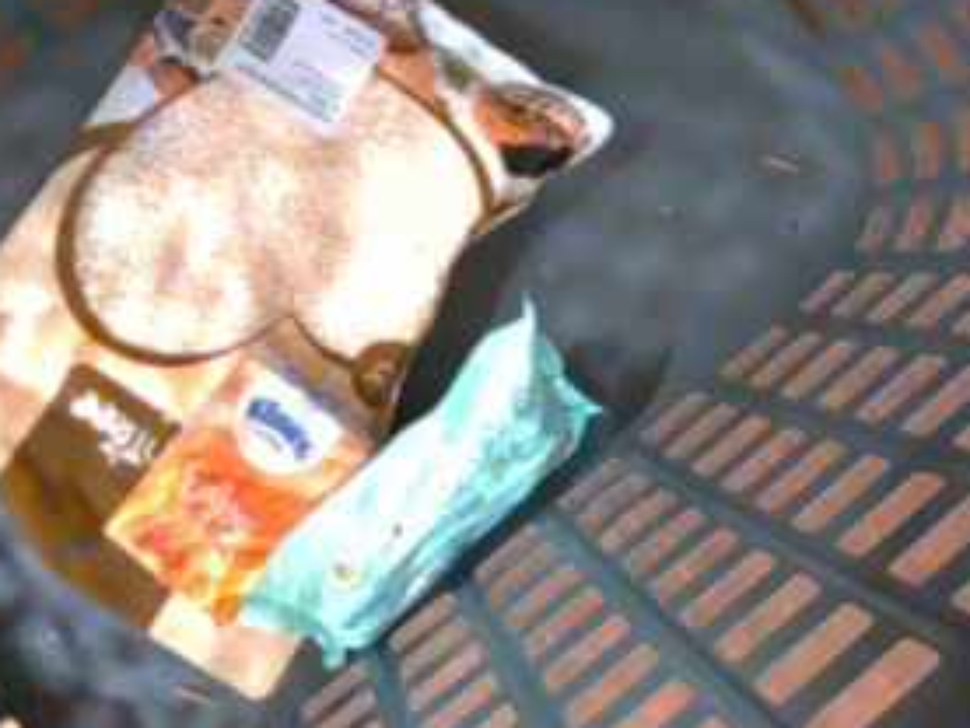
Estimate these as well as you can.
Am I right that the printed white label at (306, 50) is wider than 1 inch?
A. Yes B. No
A. Yes
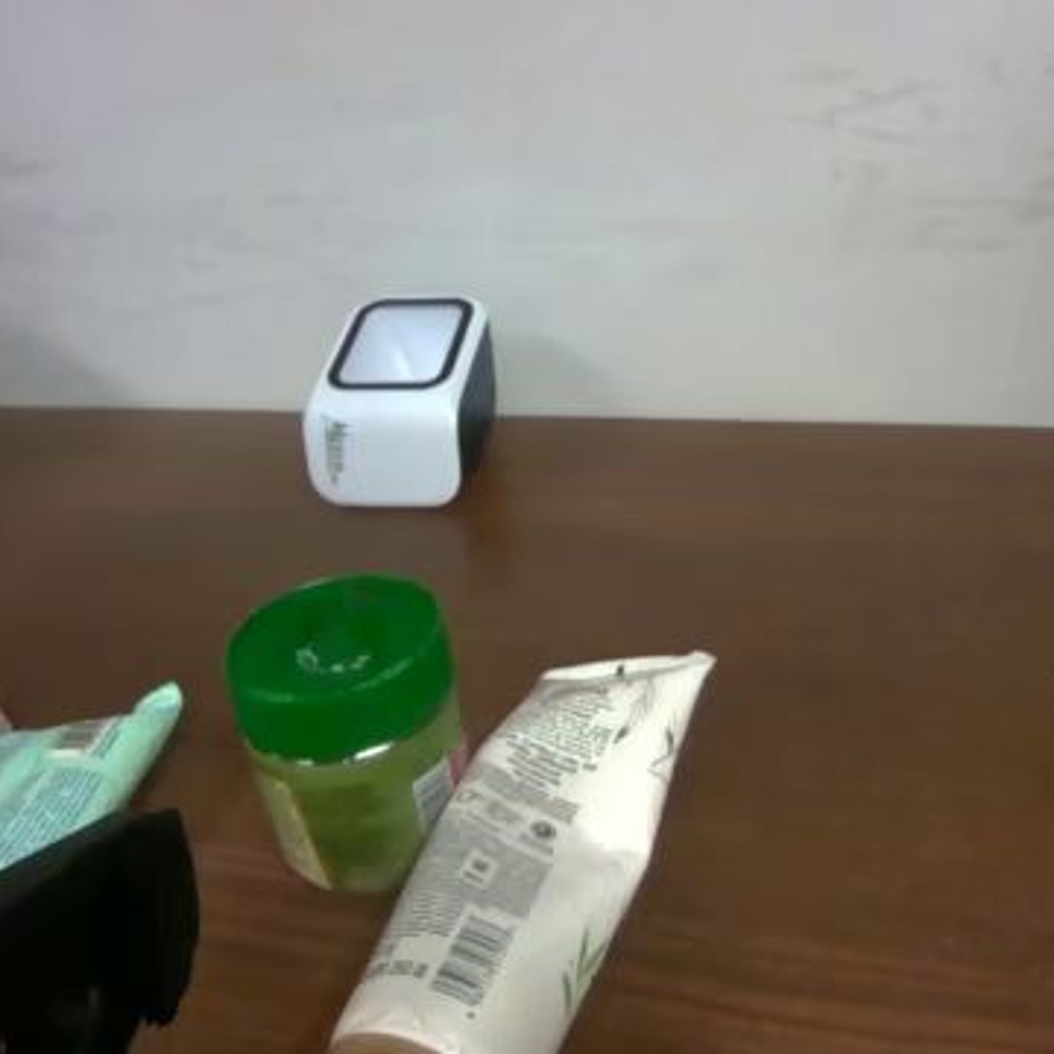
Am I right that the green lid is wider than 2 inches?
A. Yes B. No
A. Yes
